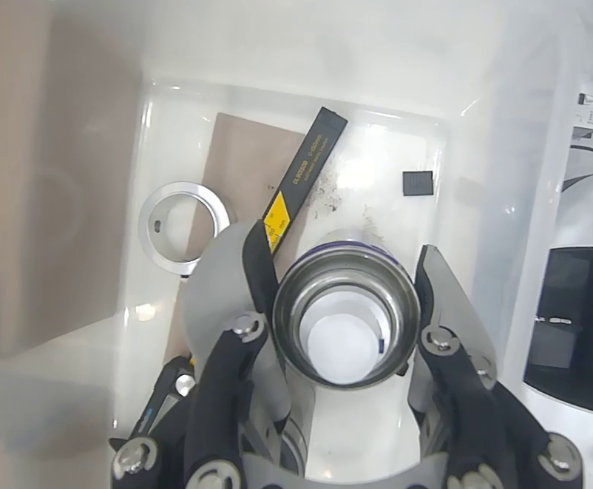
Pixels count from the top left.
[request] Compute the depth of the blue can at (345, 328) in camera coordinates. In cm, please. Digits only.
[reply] 10.1
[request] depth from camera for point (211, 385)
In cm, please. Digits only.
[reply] 8.2
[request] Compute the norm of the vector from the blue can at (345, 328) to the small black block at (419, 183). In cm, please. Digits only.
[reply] 12.1
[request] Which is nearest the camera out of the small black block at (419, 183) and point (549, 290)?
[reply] small black block at (419, 183)
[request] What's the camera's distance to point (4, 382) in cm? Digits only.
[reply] 14.6
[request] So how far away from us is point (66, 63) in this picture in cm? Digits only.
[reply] 15.2
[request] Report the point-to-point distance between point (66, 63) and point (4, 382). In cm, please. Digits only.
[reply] 13.0
